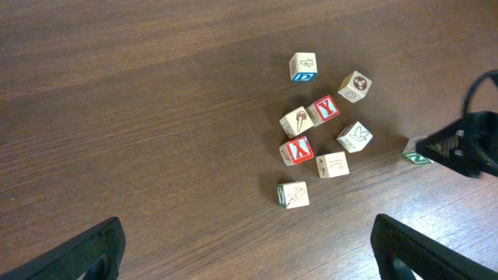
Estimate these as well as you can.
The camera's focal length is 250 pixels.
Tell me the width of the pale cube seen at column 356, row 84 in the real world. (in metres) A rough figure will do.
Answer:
0.04 m
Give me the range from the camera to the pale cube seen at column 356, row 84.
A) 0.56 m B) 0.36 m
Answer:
B) 0.36 m
